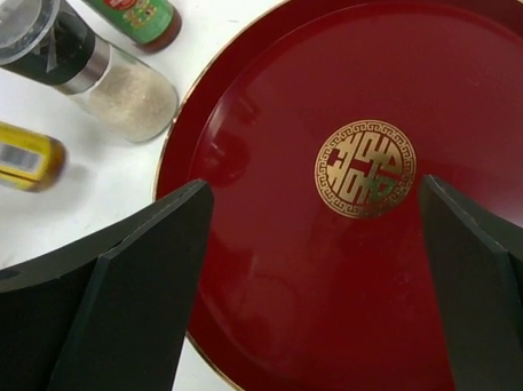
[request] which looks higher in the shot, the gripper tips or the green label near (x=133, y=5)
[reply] the green label near (x=133, y=5)
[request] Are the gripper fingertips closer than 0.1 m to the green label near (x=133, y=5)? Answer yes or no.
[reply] no
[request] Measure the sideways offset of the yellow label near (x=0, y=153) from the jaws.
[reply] left 0.220 m
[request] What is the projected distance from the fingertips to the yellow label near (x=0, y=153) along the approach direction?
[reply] 0.104 m
